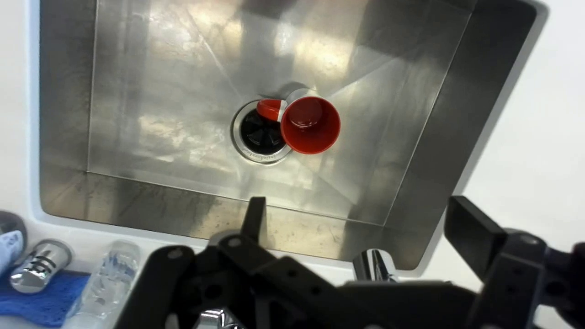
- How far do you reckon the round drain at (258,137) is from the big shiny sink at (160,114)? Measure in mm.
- 170mm
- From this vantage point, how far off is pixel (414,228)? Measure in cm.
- 60.2cm
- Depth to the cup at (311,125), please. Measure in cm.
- 57.9cm
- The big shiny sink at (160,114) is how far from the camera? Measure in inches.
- 22.1in
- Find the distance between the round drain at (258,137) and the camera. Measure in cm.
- 60.2cm
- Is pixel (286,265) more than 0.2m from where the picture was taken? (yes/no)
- no
